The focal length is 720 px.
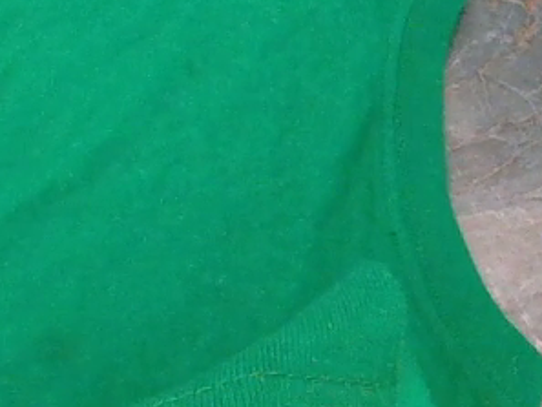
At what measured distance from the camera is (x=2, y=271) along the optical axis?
12.03 inches

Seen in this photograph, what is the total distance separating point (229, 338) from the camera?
28.3cm

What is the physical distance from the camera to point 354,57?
31.1cm

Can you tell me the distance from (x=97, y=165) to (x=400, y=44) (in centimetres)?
14.1

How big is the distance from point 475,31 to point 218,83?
11.2 cm

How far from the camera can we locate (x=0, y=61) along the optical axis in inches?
13.31

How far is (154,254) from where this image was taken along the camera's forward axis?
0.977 feet

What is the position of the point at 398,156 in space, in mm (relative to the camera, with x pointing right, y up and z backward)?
(52, 19, -296)

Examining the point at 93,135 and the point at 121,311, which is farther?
the point at 93,135

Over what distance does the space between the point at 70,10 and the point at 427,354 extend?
0.228 meters

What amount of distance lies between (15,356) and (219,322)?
0.089 m

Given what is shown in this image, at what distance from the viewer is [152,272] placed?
0.296 meters

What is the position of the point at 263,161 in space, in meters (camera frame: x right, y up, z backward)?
(-0.004, 0.018, -0.303)

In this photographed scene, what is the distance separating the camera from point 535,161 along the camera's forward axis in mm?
291

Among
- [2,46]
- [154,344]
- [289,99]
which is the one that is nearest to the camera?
[154,344]

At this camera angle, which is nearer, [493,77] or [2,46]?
[493,77]

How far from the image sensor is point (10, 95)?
1.088 ft

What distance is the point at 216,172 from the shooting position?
1.001ft

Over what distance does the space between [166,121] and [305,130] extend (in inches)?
2.44

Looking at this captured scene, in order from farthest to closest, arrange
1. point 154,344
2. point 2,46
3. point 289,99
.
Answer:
1. point 2,46
2. point 289,99
3. point 154,344

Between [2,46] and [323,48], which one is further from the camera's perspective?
[2,46]

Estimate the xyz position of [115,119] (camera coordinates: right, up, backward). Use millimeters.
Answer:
(-70, 38, -320)

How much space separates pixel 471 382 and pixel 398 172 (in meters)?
0.086
